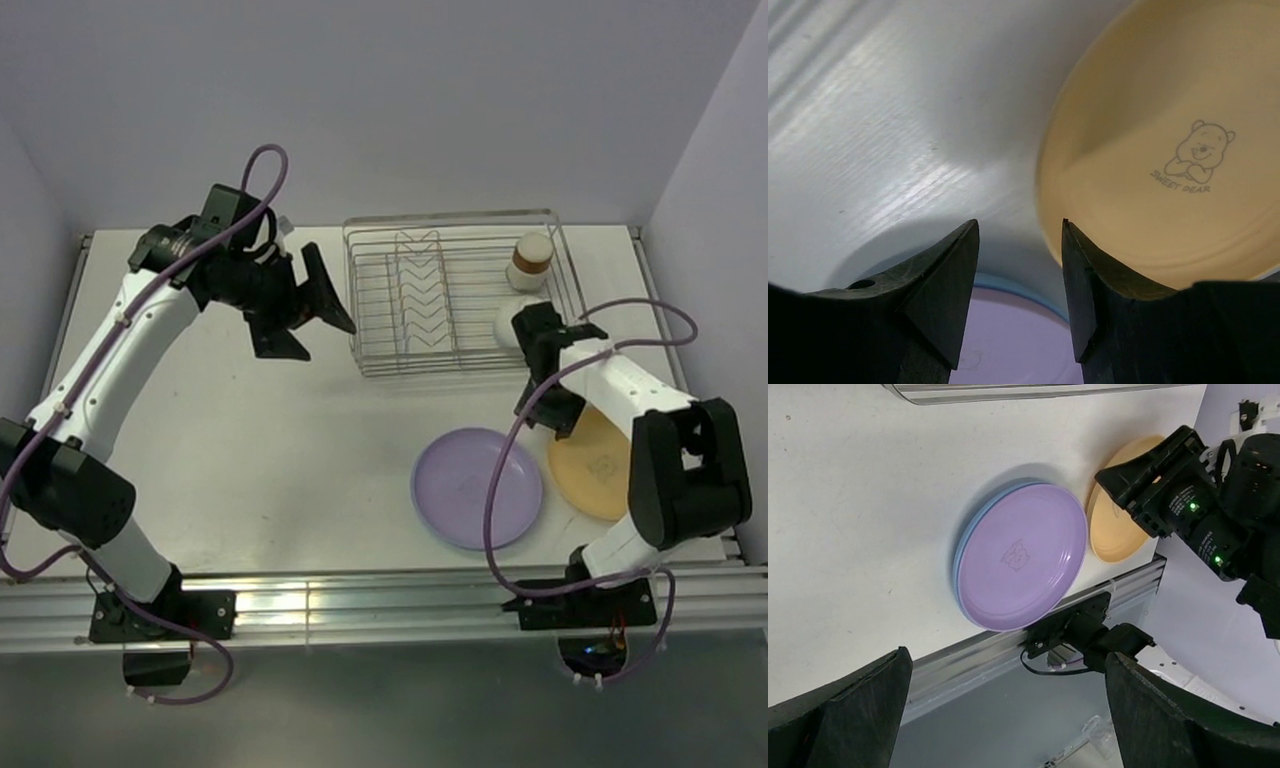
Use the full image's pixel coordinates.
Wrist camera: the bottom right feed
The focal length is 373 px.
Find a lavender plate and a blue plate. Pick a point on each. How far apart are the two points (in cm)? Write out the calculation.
Lavender plate: pixel (1021, 554), depth ≈ 48.9 cm
Blue plate: pixel (958, 562), depth ≈ 41.1 cm
Difference in the image plane ≈ 7.2 cm
Depth difference = 48.9 − 41.1 = 7.8 cm
Total distance = √(difference in the image plane² + depth difference²) = √(7.2² + 7.8²) = 10.6 cm
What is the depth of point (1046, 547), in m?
0.511
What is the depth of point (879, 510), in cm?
34.8
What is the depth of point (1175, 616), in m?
0.834
